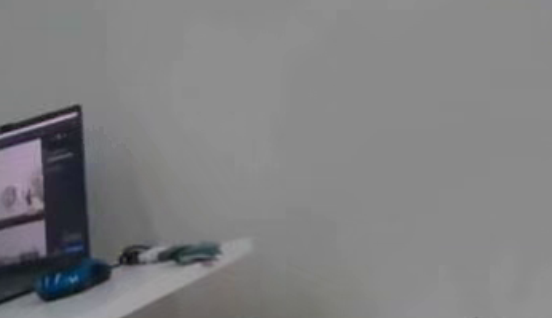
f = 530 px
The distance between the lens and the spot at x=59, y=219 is 750 mm.
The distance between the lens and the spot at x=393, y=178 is 700 mm.
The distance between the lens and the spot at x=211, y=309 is 818 mm.
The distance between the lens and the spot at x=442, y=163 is 674 mm.
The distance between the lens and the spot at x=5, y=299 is 597 mm.
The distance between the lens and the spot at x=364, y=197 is 717 mm.
